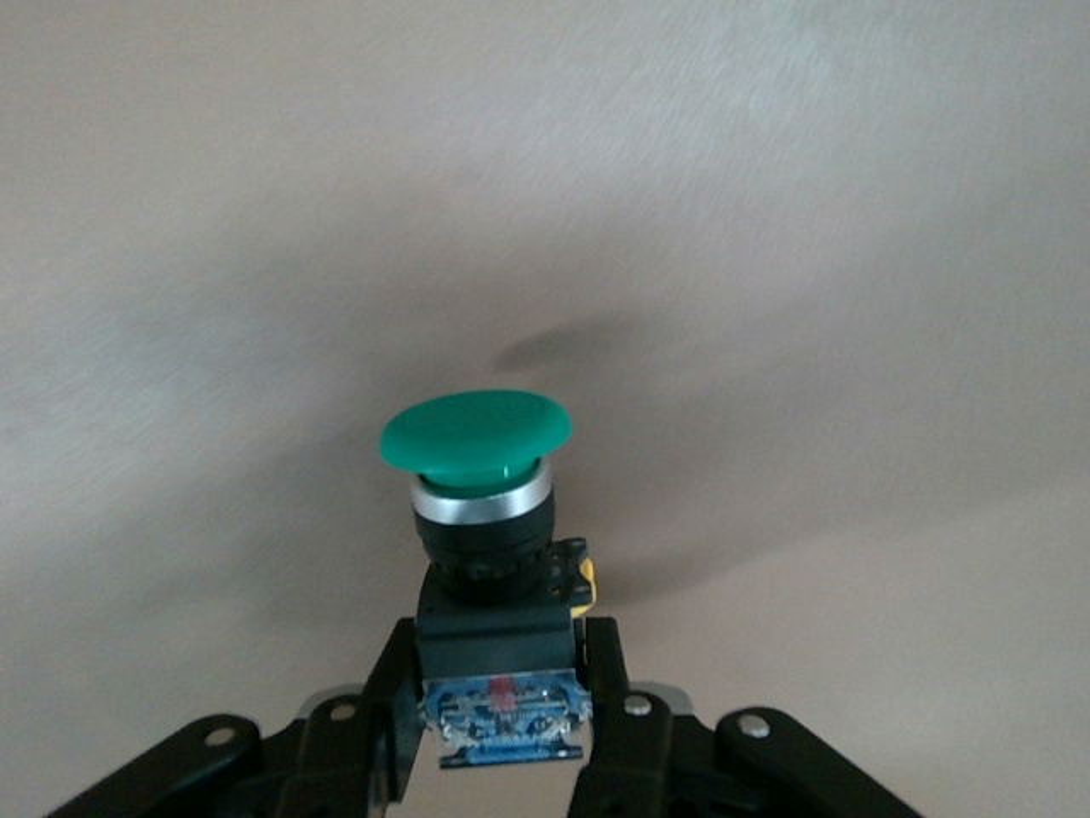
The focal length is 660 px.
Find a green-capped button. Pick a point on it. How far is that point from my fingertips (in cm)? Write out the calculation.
Where the fingertips would meet: at (505, 651), depth ≈ 16.4 cm
Green-capped button: at (474, 443), depth ≈ 12.8 cm
Ahead = object depth - fingertip depth = 12.8 - 16.4 = -3.6 cm
Right of the fingertips ≈ -0.4 cm
Down from the fingertips ≈ -5.3 cm
Total distance = √(ahead² + right² + down²) = √((-3.6)² + (-0.4)² + (-5.3)²) = 6.4 cm
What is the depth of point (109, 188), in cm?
15.5
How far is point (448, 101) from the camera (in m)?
0.149
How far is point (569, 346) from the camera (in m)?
0.165
